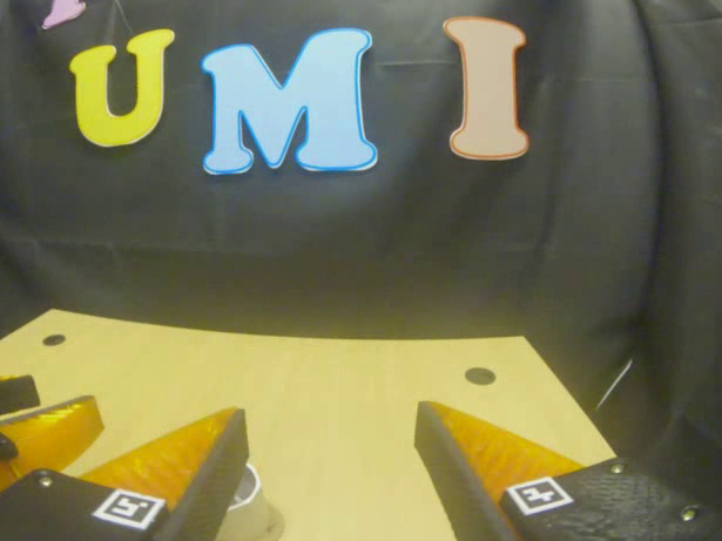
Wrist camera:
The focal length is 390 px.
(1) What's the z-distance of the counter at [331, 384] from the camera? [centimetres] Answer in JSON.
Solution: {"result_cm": 59.7}
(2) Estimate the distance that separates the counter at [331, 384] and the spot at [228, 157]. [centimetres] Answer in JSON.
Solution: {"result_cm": 52.9}
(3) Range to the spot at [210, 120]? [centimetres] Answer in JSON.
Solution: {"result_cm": 67.2}
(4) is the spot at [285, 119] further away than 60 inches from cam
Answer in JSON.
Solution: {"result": false}
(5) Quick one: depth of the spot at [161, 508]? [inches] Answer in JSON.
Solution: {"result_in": 2.5}
